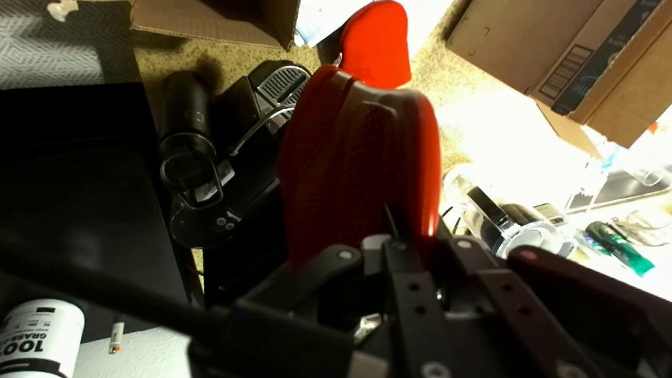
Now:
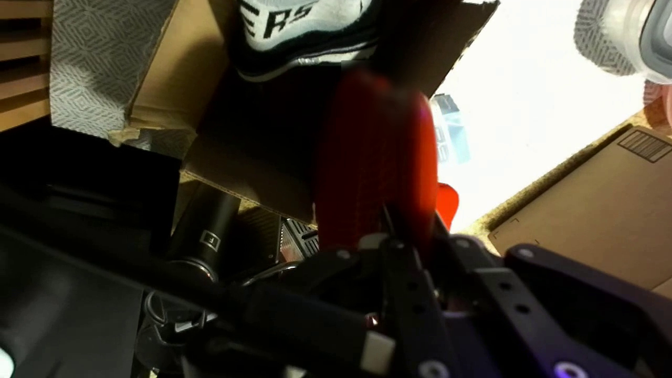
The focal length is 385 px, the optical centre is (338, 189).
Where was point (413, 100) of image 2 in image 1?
moved
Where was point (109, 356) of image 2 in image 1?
[159, 278]
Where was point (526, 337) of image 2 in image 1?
on the gripper
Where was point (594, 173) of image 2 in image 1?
out of view
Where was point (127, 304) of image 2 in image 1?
[153, 227]
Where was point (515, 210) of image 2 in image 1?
[463, 10]
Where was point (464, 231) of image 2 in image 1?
[423, 49]
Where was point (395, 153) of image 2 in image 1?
moved
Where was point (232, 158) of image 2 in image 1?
[178, 15]
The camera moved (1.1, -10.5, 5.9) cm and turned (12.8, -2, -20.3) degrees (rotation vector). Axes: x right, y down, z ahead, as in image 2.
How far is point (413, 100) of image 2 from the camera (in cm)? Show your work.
Match in image 1: it moved, so can't triangulate
Depth ~ 15.9 cm
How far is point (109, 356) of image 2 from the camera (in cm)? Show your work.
Match in image 1: (159, 278)
Lens distortion: small
Corrected for the turn = (159, 278) rotated by (-12.8, 2, 20.3) degrees = (129, 300)
Disparity in y = 300 - 356 = -56 px
Pixels from centre = 300 - 189 = 111 px
Depth = (focal length * move down - pixels from centre * move ahead) / disparity = (385 * (-10.5) - 111 * 5.9) / (-56) = (-4042.5 - 654.9) / (-56) = -4697.4 / (-56) = 83.9 cm
